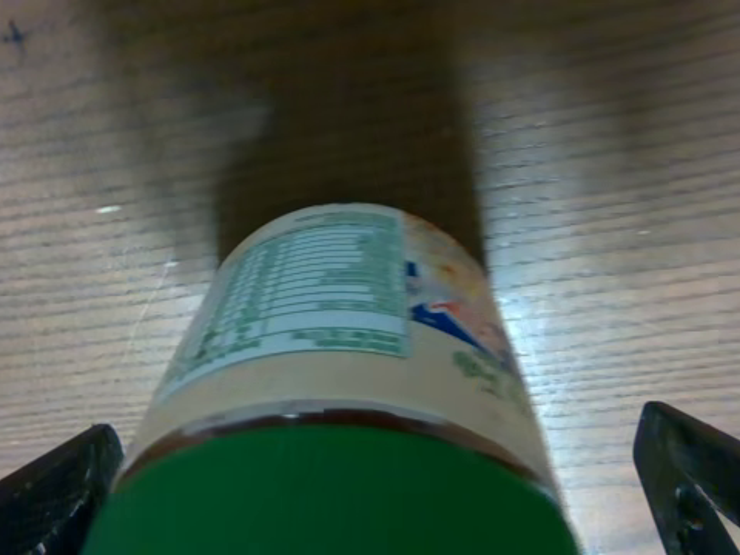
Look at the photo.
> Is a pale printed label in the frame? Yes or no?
Yes
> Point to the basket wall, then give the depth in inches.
This photo doesn't show any basket wall.
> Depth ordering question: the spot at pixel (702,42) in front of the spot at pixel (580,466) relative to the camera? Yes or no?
Yes
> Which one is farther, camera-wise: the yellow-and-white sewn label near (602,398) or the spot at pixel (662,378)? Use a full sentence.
I don't see any yellow-and-white sewn label in this image.
